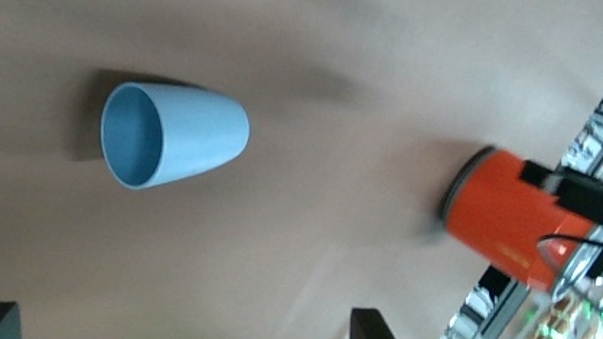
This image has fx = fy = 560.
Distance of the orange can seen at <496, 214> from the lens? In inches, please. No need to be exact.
Around 34 inches.
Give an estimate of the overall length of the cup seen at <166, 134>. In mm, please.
My estimate is 119 millimetres.
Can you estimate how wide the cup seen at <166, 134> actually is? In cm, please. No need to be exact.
7 centimetres or so.
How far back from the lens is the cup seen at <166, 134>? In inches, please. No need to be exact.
Around 15 inches.
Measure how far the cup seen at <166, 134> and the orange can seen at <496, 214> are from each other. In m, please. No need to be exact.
I'd say 0.69 metres.
